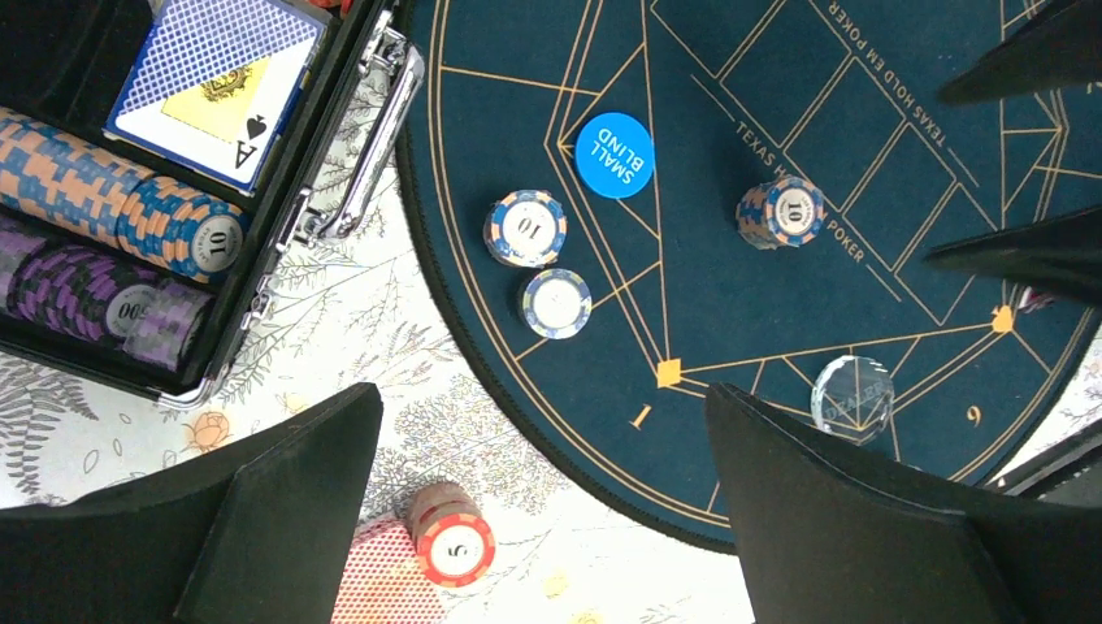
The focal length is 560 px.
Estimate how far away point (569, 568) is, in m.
0.35
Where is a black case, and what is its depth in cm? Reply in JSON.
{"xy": [70, 39], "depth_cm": 25.2}
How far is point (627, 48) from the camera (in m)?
0.33
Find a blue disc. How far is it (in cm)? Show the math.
Location: (614, 150)
Edges: (614, 113), (614, 198)
Size in pixels = 198 - 113 = 85 px
True size ≈ 5.0 cm
Depth = focal length · true size / size in pixels = 560 · 5.0 / 85 = 32.9 cm
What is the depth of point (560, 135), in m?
0.33
